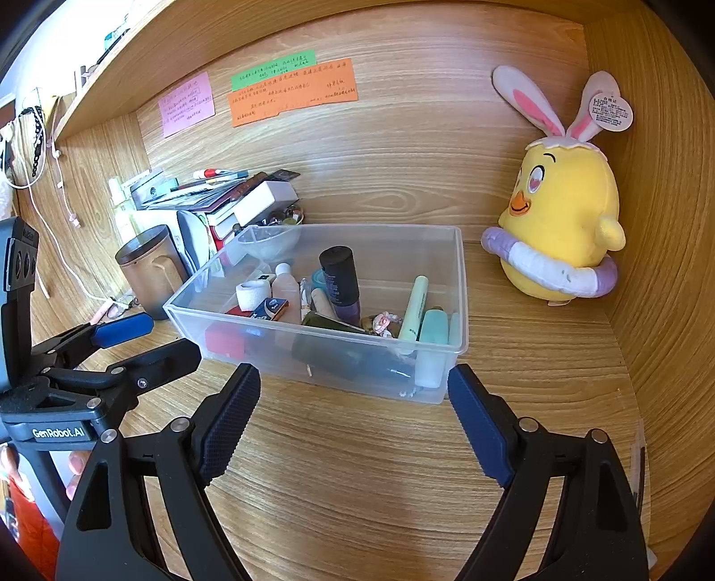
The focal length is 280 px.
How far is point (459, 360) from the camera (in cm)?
22.6
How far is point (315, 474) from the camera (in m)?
0.165
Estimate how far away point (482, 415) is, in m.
0.075
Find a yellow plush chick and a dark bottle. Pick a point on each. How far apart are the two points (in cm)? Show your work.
Yellow plush chick: pixel (559, 224), depth ~ 18.5 cm
Dark bottle: pixel (342, 279), depth ~ 21.1 cm
Offset across the image ~ 19.4 cm
Depth offset = 21.1 - 18.5 = 2.6 cm
Straight-line distance = sqrt(offset across the image**2 + depth offset**2) = sqrt(19.4**2 + 2.6**2) = 19.6 cm
